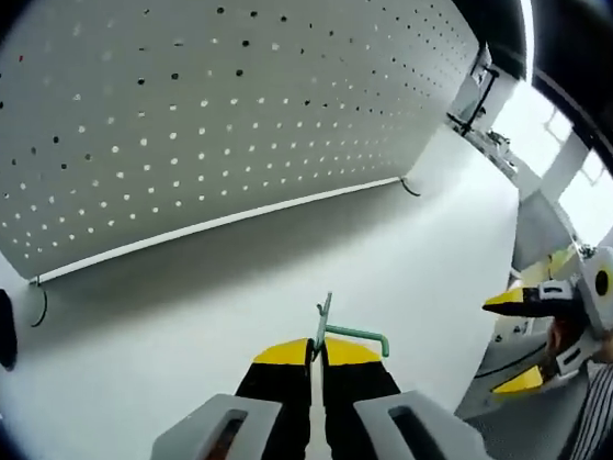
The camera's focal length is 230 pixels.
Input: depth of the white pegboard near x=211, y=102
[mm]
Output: 154 millimetres.
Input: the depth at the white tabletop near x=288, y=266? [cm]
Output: 26.2 centimetres.
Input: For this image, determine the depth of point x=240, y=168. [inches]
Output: 9.0 inches.
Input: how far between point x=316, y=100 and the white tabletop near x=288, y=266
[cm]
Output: 18.3 centimetres.
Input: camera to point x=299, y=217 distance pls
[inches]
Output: 12.5 inches.
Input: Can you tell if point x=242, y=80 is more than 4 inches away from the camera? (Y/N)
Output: Y.
